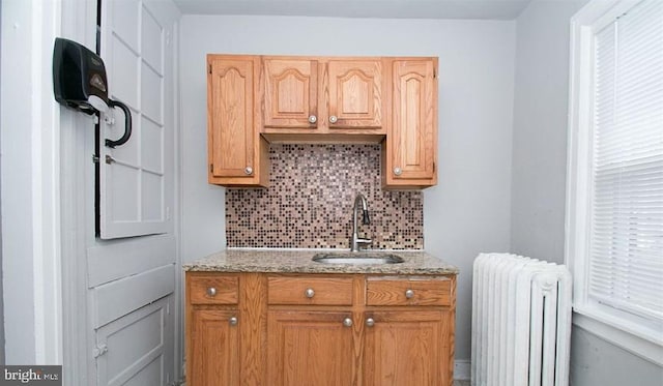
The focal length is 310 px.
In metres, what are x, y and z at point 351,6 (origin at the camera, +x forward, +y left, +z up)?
(2.07, -0.13, 1.22)

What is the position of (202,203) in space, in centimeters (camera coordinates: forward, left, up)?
(220, 90, -7)

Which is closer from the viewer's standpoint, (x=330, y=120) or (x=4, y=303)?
(x=4, y=303)

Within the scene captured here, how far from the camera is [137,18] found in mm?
1667

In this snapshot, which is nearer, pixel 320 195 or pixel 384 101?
pixel 384 101

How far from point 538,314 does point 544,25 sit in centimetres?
163

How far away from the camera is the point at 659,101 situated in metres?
1.19

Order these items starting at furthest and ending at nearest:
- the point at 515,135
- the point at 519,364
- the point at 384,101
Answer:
the point at 515,135 → the point at 384,101 → the point at 519,364

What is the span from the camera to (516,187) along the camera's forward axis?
7.01 ft

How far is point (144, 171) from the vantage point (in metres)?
1.74

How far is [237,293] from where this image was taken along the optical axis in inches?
62.3

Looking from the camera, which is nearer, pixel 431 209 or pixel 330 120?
pixel 330 120

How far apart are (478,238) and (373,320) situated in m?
1.10

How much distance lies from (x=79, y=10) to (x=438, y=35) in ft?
6.66

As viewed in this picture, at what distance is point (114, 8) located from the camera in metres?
1.48

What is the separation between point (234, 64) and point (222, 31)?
571mm

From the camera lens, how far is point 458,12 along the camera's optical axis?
6.97 ft

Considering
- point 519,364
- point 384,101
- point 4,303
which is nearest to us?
point 4,303

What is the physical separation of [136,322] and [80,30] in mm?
1394

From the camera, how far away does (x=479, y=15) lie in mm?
2145

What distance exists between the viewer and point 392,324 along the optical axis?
5.15 feet

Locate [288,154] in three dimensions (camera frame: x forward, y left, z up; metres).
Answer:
(2.18, 0.30, 0.26)

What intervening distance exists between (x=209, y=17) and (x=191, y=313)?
1.93 m
